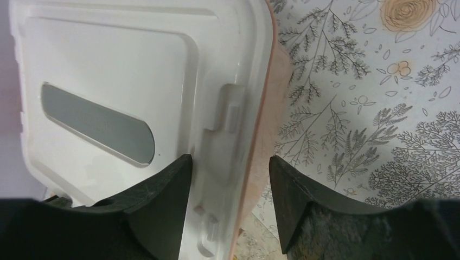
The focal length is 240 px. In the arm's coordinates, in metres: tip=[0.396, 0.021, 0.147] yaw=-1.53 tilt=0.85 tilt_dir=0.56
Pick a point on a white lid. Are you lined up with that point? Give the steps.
White lid: at (163, 59)
Spot straight below the gripper: (230, 161)
Error right in the image ≈ -0.042 m
Error up in the image ≈ 0.066 m
Image right, in the arm's axes = (cos(yaw), sin(yaw)) = (cos(-1.53), sin(-1.53)) = (0.041, -0.999)
Image up, in the arm's axes = (-sin(yaw), cos(yaw)) = (0.999, 0.041)
Move = error right × image right + error up × image up = -0.042 × (0.041, -0.999) + 0.066 × (0.999, 0.041) = (0.064, 0.045) m
New position = tip + move = (0.396, 0.021) + (0.064, 0.045) = (0.460, 0.066) m
Distance to move = √(0.064² + 0.045²) = 0.078 m
Lined up (within 0.02 m)? 0.078 ≥ 0.02, so no
